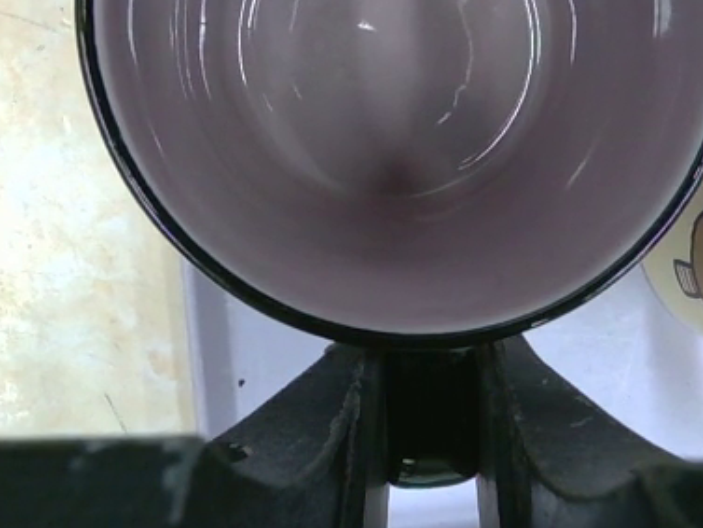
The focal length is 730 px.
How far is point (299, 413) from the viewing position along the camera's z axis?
0.088 meters

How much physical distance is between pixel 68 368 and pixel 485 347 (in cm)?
12.3

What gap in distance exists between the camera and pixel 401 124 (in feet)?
0.441

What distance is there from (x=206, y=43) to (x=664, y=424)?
164mm

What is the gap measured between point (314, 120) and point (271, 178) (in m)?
0.017

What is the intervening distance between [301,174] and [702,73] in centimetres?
6.8

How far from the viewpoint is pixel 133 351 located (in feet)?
0.629

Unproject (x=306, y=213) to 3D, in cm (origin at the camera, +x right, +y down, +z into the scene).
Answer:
(-0.7, -0.8, 12.1)

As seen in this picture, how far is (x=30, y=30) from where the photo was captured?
0.174 meters

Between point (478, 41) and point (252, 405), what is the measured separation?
0.367 ft

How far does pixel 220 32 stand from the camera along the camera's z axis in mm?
115

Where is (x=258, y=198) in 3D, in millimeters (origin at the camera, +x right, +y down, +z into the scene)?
(-14, -10, 113)

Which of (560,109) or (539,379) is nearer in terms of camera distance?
(539,379)

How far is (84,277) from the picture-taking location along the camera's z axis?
0.187m

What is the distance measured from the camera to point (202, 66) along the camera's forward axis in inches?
4.37

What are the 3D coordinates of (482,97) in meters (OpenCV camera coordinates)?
(0.024, -0.031, 0.133)

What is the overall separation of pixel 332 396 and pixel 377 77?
0.213 ft

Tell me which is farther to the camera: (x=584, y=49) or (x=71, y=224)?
(x=71, y=224)

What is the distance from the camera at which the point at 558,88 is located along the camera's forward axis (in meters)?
0.124

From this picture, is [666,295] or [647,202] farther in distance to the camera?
[666,295]

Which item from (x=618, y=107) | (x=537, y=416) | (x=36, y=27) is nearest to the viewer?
(x=537, y=416)

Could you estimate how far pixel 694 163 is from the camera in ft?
0.302

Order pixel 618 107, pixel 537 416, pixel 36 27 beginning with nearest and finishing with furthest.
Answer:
pixel 537 416 → pixel 618 107 → pixel 36 27
